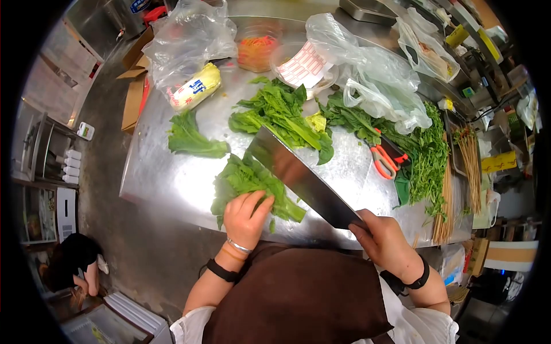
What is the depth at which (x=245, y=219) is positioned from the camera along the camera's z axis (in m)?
0.319

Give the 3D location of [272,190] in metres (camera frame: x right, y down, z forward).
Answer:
(-0.013, 0.034, 0.373)

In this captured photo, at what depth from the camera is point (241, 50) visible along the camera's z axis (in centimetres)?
40.3

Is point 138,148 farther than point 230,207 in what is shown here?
Yes

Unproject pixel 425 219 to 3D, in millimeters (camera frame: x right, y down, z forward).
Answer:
(482, 151, 414)

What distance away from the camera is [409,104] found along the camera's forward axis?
1.293 ft

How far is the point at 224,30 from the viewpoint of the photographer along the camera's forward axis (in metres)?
0.298

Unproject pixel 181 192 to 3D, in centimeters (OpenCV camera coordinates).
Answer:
(-24.6, 4.6, 39.3)

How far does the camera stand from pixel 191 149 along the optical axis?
369 millimetres

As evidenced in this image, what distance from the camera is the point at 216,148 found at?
15.13 inches

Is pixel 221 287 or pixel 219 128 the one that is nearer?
pixel 221 287

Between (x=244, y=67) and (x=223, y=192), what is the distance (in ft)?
1.208

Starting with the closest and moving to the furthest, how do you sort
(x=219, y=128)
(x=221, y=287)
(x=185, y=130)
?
(x=221, y=287) → (x=185, y=130) → (x=219, y=128)

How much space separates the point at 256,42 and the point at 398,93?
450 millimetres

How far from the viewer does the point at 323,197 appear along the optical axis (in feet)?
1.359

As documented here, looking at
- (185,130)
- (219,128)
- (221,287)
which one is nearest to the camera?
(221,287)

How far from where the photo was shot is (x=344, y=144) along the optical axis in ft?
1.430

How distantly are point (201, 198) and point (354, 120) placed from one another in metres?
0.434

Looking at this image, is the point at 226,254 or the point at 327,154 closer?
the point at 226,254

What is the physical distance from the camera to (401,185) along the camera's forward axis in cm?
42.2

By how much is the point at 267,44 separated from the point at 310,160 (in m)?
0.359

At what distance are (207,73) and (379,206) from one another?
581 millimetres

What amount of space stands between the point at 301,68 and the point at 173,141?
0.378 metres
